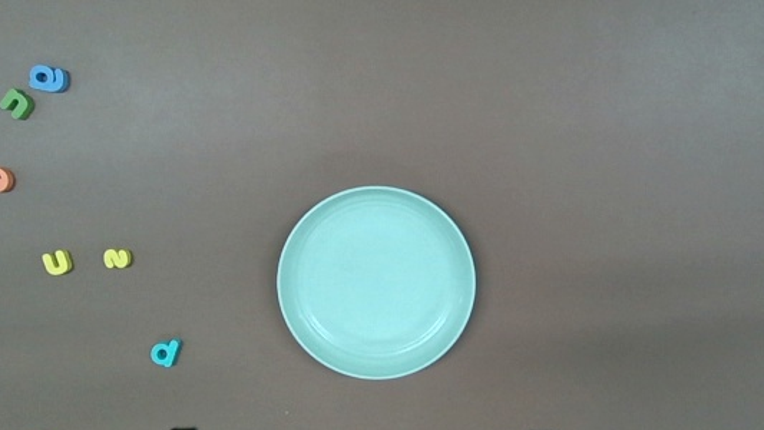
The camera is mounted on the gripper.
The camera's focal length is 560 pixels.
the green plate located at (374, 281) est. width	199 mm
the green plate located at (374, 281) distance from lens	574 mm
